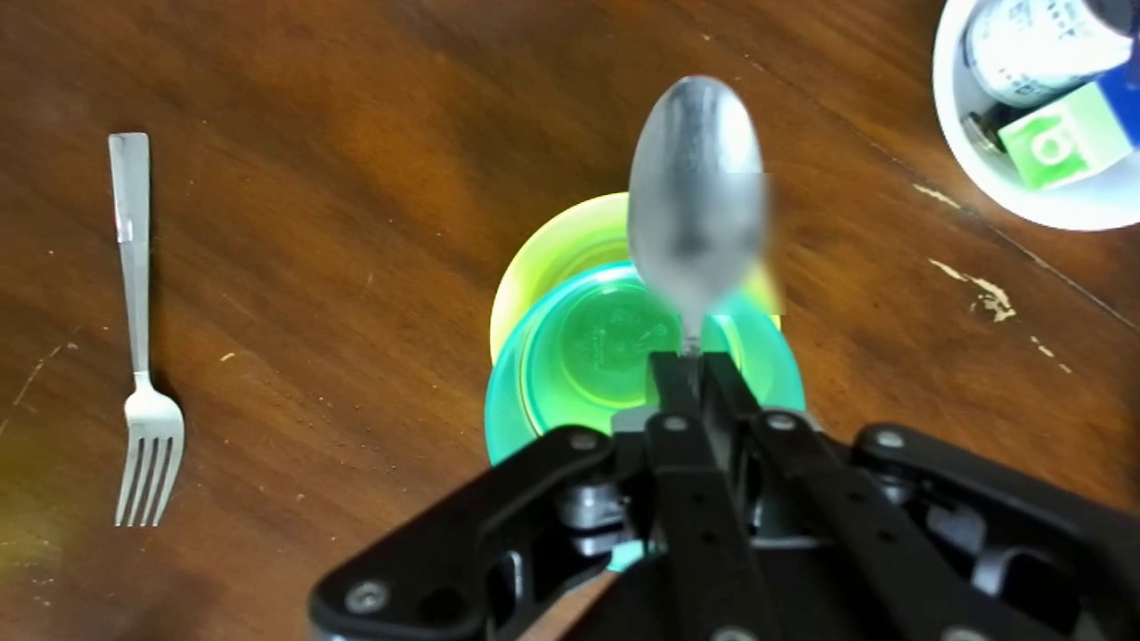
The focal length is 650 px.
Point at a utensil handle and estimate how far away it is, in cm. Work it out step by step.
Pixel: (128, 145)
Endpoints: (127, 133), (148, 358)
Size in pixels = √((148 - 127)² + (358 - 133)²) = 226 px
Real size ≈ 10.7 cm
Depth = focal length × real size / size in pixels = 650 × 10.7 / 226 = 30.8 cm
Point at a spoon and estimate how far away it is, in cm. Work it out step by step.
Pixel: (698, 216)
Endpoints: (690, 356), (703, 77)
Size in pixels = √((703 - 690)² + (356 - 77)²) = 279 px
Real size ≈ 6.9 cm
Depth = focal length × real size / size in pixels = 650 × 6.9 / 279 = 16.1 cm
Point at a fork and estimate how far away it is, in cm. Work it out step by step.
Pixel: (156, 433)
Endpoints: (143, 133), (150, 524)
Size in pixels = √((150 - 143)² + (524 - 133)²) = 391 px
Real size ≈ 19.2 cm
Depth = focal length × real size / size in pixels = 650 × 19.2 / 391 = 31.9 cm
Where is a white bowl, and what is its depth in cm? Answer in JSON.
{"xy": [1090, 206], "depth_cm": 27.6}
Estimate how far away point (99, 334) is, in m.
0.32
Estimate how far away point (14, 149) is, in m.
0.31
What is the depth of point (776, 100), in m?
0.30
